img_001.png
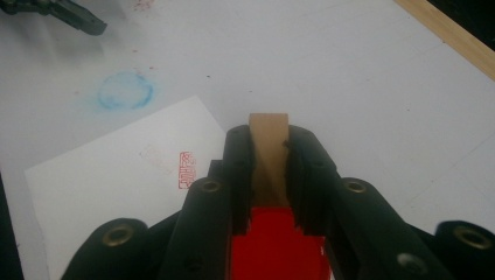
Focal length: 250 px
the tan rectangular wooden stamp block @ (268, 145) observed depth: 3.8 inches
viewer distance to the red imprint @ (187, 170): 8.1 inches
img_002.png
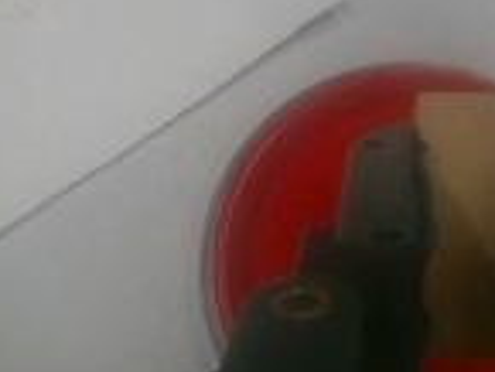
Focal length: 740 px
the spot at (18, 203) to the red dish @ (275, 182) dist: 2.1 inches
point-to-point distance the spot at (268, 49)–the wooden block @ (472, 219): 3.3 inches
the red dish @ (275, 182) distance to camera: 5.6 inches
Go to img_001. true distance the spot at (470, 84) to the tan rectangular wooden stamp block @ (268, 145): 13.4 inches
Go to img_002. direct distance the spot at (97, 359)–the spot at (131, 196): 1.3 inches
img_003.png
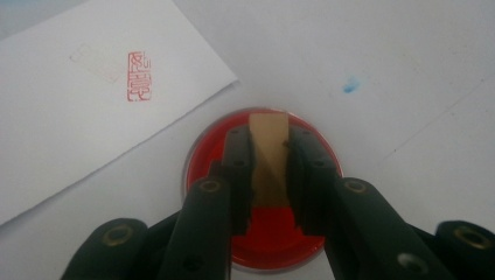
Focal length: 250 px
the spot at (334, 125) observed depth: 5.9 inches
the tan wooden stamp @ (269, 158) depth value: 3.7 inches
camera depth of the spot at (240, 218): 3.1 inches
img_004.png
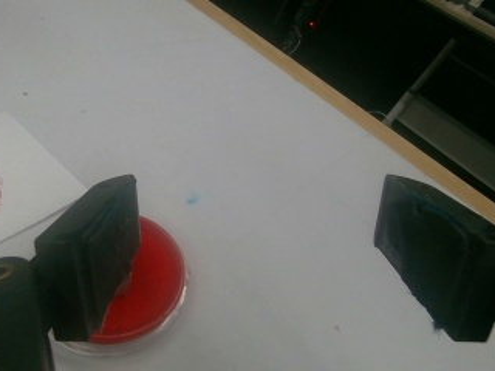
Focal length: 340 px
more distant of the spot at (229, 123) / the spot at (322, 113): the spot at (322, 113)
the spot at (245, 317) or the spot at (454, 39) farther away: the spot at (454, 39)
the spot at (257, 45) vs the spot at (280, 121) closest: the spot at (280, 121)
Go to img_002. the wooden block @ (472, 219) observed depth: 3.6 inches
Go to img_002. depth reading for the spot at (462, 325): 3.6 inches
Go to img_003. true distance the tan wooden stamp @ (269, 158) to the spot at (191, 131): 2.3 inches
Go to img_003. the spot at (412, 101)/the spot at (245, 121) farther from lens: the spot at (412, 101)
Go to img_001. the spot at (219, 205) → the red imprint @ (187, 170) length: 5.8 inches
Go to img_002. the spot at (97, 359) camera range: 5.9 inches
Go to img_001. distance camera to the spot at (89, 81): 9.3 inches
